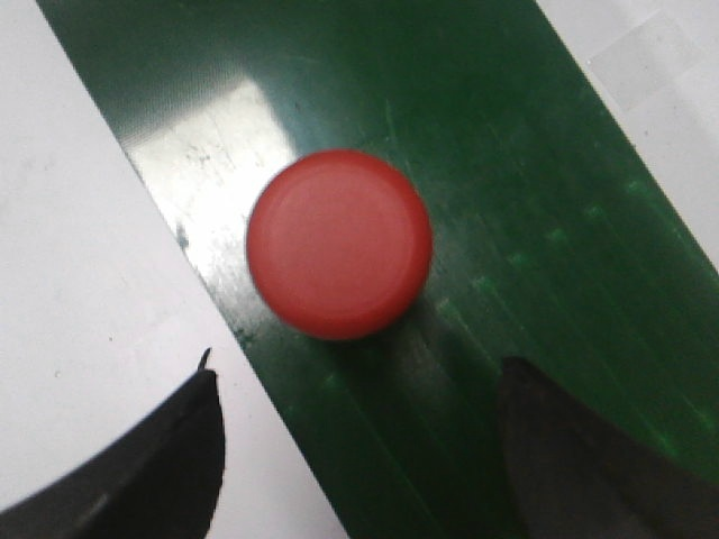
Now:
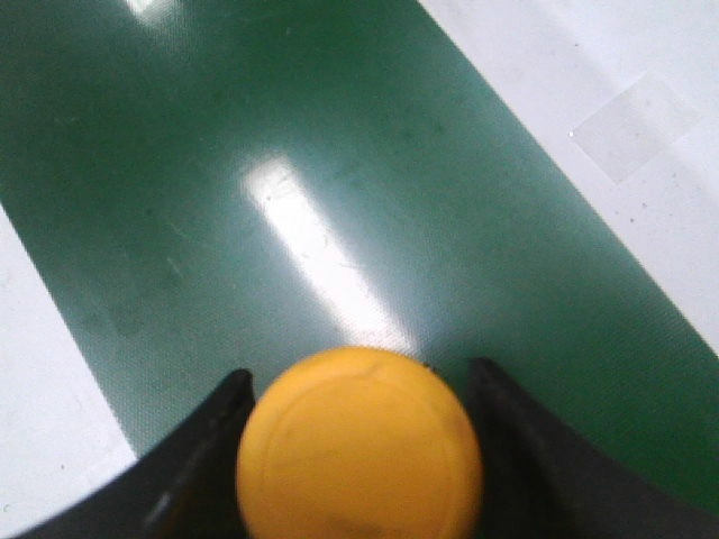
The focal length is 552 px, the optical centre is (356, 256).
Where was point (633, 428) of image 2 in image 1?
[635, 308]
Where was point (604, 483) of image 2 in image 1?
on the gripper
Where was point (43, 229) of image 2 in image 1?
[123, 111]
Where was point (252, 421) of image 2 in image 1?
moved
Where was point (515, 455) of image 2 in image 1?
on the gripper
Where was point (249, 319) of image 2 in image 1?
hidden
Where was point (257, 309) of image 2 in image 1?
hidden
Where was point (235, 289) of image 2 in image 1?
hidden
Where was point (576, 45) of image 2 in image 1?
out of view
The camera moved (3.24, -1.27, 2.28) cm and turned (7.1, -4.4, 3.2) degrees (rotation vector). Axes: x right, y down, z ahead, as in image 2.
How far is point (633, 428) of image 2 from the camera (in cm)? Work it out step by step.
In image 1: (635, 308)
Lens distortion: small
With the camera's turn undone = (635, 308) rotated by (-7.1, 4.4, -3.2) degrees = (701, 364)
Disparity in x = 701 - 633 = 68 px
Pixels from centre = 701 - 356 = 345 px
Depth = (focal length * move right - pixels from centre * move ahead) / disparity = (552 * 3.24 - 345 * 2.28) / 68 = (1788.48 - 786.6) / 68 = 1001.88 / 68 = 14.7 cm
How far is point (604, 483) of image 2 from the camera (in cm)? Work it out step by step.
In image 1: it moves with the camera, so can't triangulate
Depth by eye ≈ 7.0 cm
